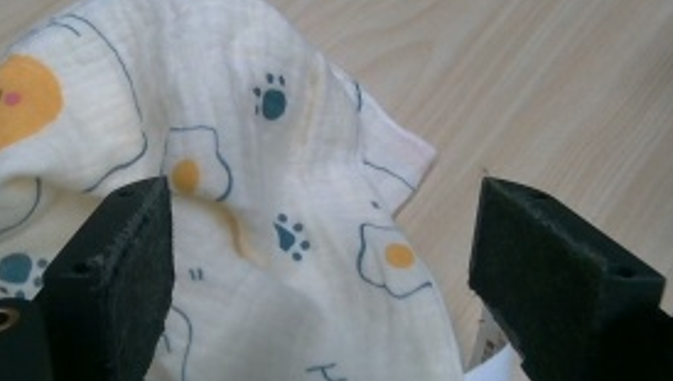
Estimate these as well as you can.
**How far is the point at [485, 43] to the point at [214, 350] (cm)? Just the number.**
19.5

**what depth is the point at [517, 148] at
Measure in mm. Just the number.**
231

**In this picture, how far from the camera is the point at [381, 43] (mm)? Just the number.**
248

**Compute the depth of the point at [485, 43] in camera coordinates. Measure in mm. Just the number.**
259

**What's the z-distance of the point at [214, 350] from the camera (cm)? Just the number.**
13.3

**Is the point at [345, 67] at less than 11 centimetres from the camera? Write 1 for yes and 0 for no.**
0

